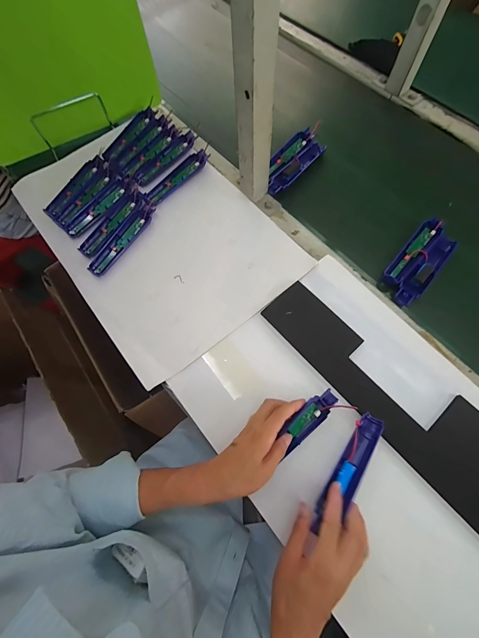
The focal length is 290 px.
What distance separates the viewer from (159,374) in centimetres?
44.6

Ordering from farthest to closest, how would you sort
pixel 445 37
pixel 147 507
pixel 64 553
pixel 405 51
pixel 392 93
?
1. pixel 445 37
2. pixel 392 93
3. pixel 405 51
4. pixel 147 507
5. pixel 64 553

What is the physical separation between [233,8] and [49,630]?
0.577 m

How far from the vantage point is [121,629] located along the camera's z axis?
0.178 m

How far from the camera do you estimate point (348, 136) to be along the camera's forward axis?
2.146 ft

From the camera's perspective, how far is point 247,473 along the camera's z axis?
34.8 cm

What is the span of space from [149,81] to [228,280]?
515mm

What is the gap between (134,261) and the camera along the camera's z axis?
537 mm

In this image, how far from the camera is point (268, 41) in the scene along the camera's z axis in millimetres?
348

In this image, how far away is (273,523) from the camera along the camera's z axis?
38.5 cm

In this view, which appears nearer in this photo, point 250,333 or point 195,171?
point 250,333

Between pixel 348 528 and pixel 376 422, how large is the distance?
0.137m

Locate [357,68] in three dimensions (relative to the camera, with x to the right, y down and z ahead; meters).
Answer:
(0.300, -0.638, 0.728)

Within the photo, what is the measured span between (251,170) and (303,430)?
44.3 centimetres

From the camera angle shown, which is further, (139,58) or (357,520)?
(139,58)

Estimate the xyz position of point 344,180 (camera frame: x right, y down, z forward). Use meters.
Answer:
(0.231, -0.309, 0.637)

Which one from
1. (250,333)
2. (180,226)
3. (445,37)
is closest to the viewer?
(250,333)

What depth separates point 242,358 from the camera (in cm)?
49.7

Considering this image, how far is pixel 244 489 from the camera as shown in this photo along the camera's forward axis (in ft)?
1.128

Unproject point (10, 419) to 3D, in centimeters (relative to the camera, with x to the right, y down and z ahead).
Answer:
(-70.3, 30.8, 88.1)

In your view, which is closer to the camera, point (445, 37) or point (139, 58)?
point (139, 58)

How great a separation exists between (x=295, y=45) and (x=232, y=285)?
0.728 metres

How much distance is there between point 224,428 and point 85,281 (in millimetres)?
359
